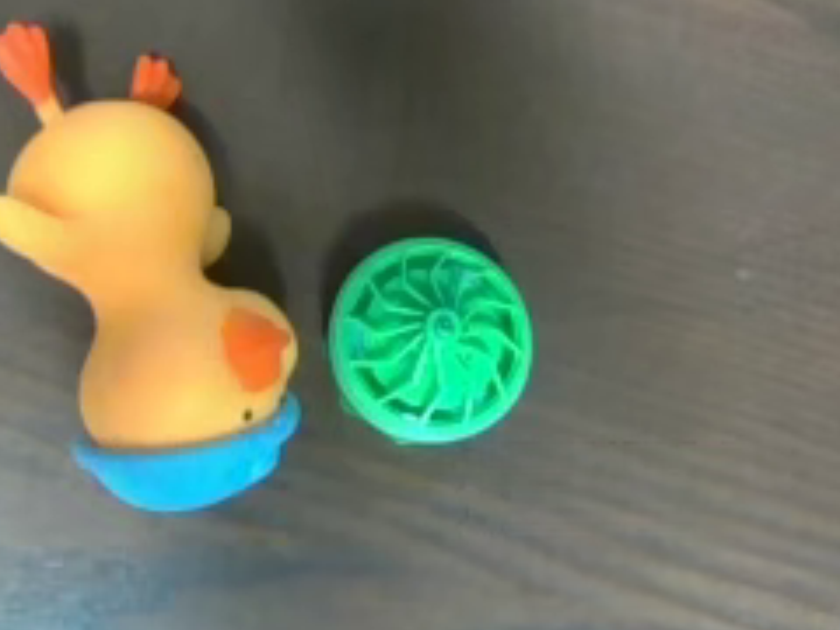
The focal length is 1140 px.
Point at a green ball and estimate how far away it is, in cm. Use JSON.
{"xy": [432, 330], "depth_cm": 28.2}
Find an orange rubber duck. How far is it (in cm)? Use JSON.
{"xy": [113, 218], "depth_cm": 26.8}
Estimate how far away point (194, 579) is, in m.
0.288
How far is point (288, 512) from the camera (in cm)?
29.5
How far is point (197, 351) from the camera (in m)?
0.257
